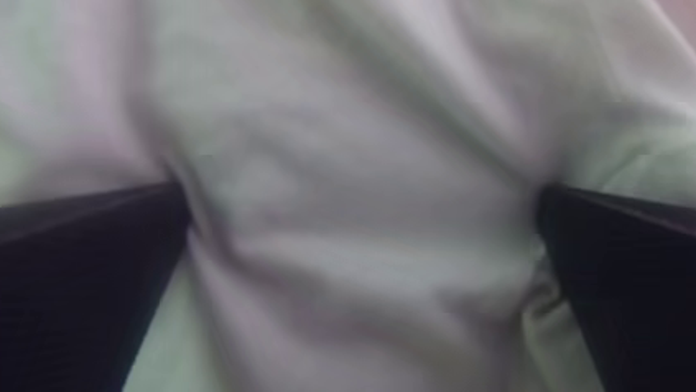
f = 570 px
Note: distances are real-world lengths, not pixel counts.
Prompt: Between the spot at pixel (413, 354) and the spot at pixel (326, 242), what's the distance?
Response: About 1 inch.

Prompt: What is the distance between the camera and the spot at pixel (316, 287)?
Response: About 4 inches.

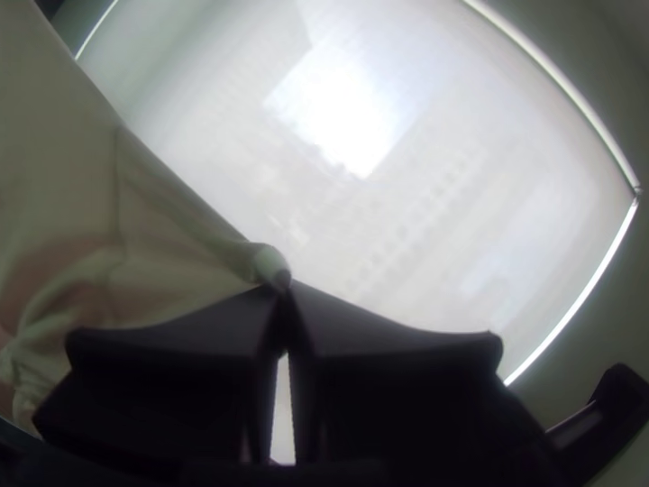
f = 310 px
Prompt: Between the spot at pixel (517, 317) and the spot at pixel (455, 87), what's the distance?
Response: About 24 inches.

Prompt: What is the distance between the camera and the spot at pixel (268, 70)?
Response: About 28 inches.

